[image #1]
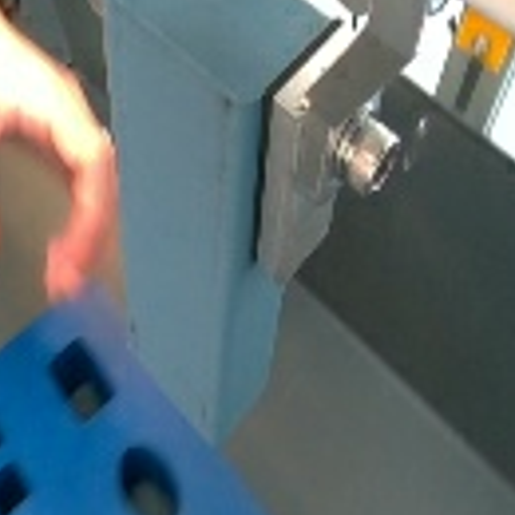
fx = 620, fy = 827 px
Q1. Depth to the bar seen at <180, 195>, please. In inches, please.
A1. Roughly 5.2 inches.

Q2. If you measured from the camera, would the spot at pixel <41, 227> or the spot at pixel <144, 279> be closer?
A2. The spot at pixel <144, 279>.

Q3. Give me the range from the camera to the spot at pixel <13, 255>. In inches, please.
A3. Roughly 19.0 inches.

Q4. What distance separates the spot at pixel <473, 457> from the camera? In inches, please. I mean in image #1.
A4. Roughly 17.8 inches.

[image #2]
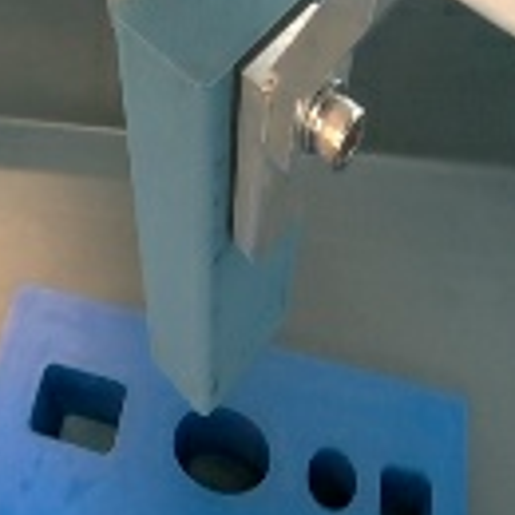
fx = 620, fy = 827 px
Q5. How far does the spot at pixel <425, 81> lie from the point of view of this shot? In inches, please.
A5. Roughly 15.6 inches.

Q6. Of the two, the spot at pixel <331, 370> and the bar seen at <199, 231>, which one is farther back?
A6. The spot at pixel <331, 370>.

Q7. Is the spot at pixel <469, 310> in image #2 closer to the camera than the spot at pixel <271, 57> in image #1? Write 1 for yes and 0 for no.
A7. 0

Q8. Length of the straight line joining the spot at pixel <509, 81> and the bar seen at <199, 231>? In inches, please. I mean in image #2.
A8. Roughly 12.1 inches.

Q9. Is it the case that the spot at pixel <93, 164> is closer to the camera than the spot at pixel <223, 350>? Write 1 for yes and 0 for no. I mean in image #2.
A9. 0

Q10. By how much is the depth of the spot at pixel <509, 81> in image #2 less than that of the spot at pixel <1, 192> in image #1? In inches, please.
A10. 4.5 inches.

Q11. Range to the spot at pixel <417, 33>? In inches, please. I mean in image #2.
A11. Roughly 14.8 inches.

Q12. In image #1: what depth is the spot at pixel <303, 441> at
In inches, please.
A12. Roughly 17.4 inches.

